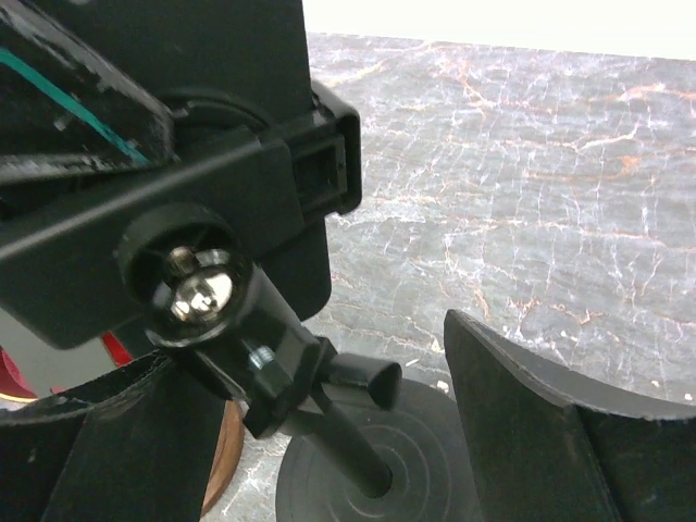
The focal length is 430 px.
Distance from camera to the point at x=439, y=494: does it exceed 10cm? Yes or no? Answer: Yes.
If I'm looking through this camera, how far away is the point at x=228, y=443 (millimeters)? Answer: Around 248mm.
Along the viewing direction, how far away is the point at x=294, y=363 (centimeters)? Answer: Around 8.4cm.
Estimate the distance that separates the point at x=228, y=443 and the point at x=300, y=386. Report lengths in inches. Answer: Around 7.6in.
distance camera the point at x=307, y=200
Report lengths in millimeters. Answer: Around 120mm.
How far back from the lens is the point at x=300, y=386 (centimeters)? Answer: Around 8.4cm.
